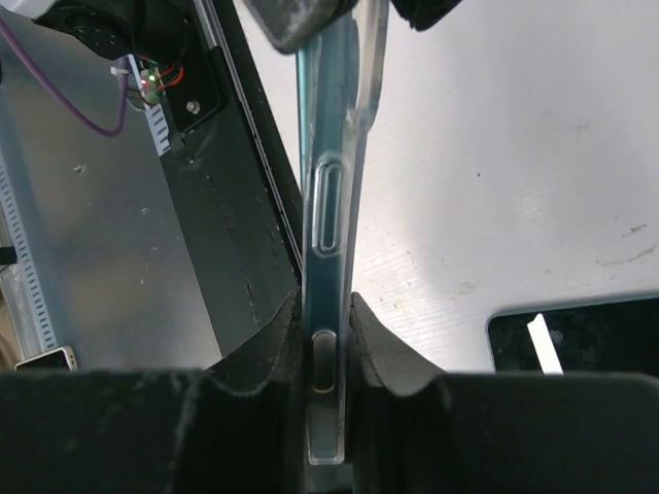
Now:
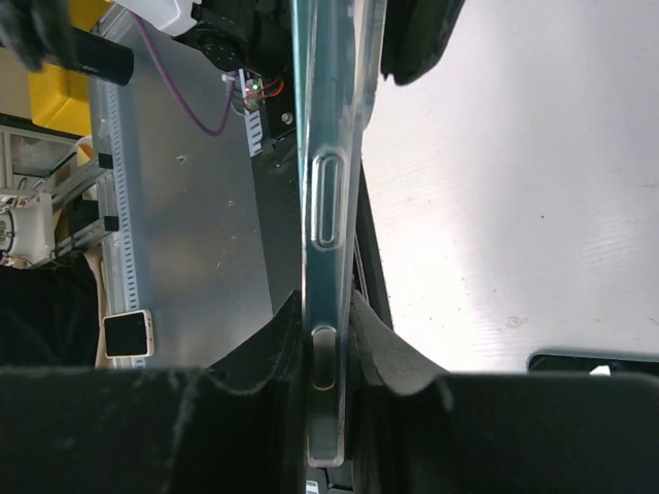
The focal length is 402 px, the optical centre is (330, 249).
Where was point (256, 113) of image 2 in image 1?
[158, 107]
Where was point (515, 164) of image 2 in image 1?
[443, 123]
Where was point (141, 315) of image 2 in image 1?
[61, 353]
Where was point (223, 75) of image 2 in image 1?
[112, 68]
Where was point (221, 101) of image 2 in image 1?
[115, 98]
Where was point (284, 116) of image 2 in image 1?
[189, 105]
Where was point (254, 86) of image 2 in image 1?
[151, 77]
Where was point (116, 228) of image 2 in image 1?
[14, 260]
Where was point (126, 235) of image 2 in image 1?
[27, 266]
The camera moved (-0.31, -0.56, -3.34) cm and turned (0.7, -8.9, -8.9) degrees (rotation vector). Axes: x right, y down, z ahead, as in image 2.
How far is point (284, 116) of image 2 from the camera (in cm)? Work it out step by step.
Same point in image 1: (189, 105)
Lens distortion: small
Without the rotation = (189, 105) rotated by (-0.7, 8.9, 8.9) degrees = (278, 101)
Shift in y = 101 - 116 = -15 px
Pixels from centre = 101 - 249 = -148 px
Depth = (focal length × move down - pixels from centre × move ahead) / shift = (402 × (-0.56) - (-148) × (-3.34)) / (-15) = (-225.12 - 494.32) / (-15) = -719.44 / (-15) = 48.0 cm
